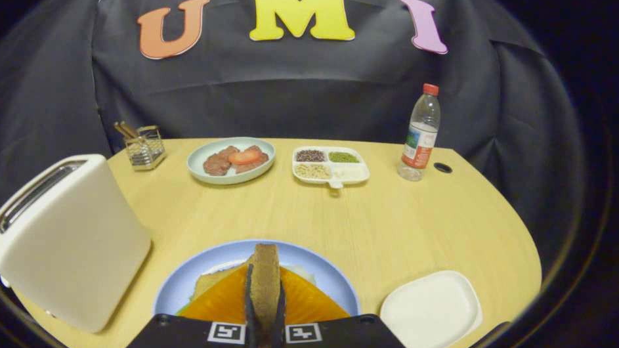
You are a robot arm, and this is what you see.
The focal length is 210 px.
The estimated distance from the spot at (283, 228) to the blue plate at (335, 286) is 13.2 cm.
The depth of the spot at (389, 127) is 72.4 cm.
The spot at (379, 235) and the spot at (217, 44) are 76.1 cm apart.
